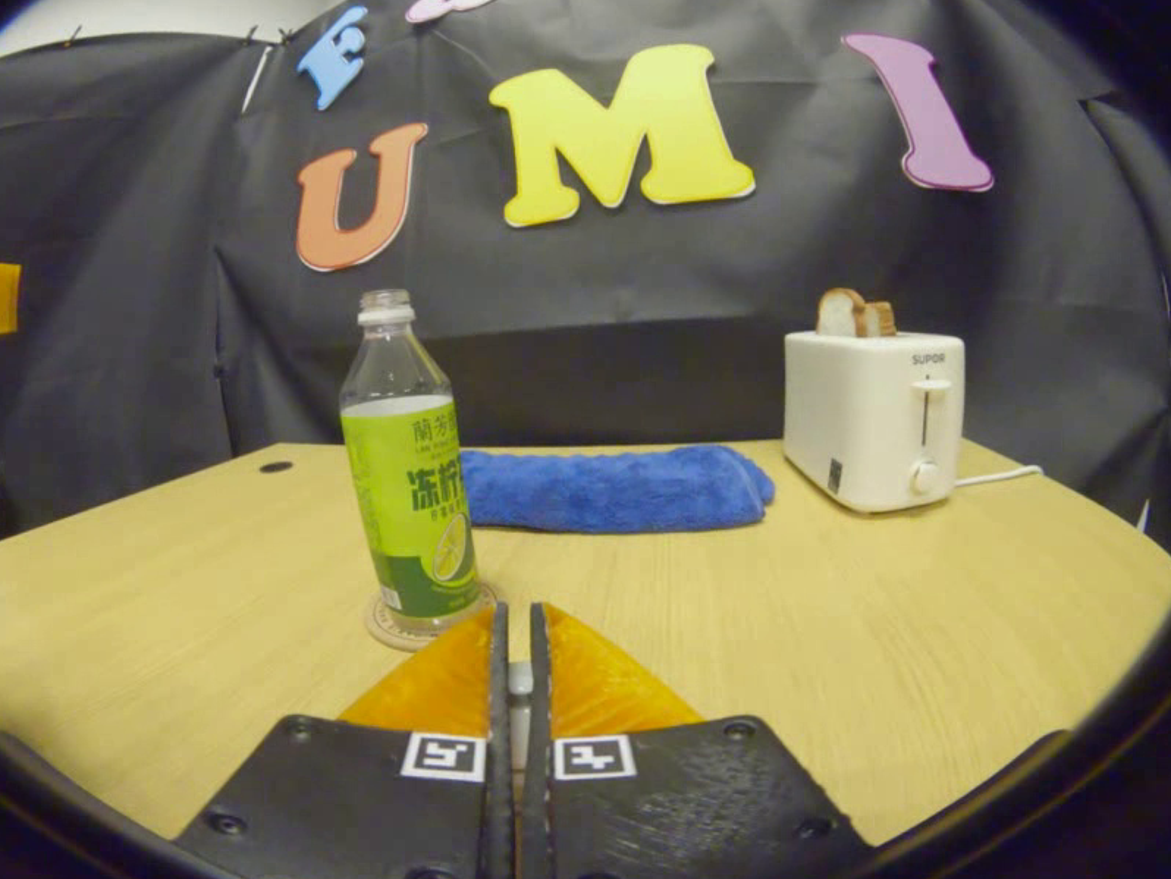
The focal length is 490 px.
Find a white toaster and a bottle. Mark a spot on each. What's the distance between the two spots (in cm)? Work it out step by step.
White toaster: pixel (870, 388), depth ≈ 32.1 cm
Bottle: pixel (395, 395), depth ≈ 22.8 cm
Offset in the image plane ≈ 35.3 cm
Depth offset = 32.1 - 22.8 = 9.3 cm
Total distance = sqrt(offset in the image plane^2 + depth offset^2) = sqrt(35.3^2 + 9.3^2) = 36.5 cm
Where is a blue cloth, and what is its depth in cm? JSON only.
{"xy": [681, 490], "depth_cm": 42.4}
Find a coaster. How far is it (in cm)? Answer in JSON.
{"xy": [408, 640], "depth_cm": 24.8}
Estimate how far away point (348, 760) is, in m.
0.061
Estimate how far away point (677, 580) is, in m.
0.299
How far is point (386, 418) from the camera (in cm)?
22.6
